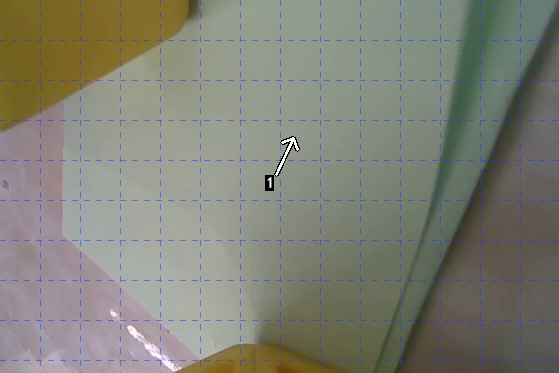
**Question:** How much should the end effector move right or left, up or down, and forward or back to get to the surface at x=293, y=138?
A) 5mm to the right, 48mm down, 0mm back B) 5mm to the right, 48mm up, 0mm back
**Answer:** B

